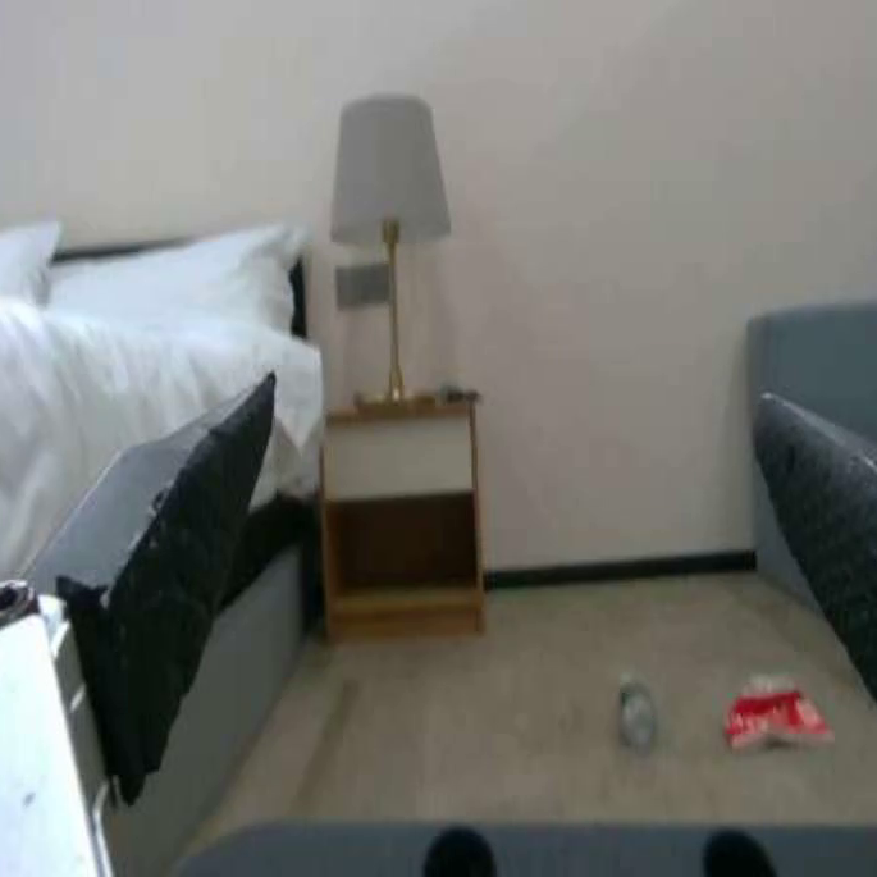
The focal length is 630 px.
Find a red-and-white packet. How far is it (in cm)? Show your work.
Position in the image: (771, 712)
Opposite edges: (727, 715), (815, 708)
Size in pixels = sqrt((815 - 727)^2 + (715 - 708)^2) = 88 px
Actual size: about 14.7 cm
Depth = focal length * actual size / size in pixels = 630 * 14.7 / 88 = 105.2 cm
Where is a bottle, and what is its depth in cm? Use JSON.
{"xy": [639, 721], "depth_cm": 104.2}
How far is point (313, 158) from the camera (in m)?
1.902
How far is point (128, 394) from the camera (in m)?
0.751
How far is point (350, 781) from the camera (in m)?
1.006
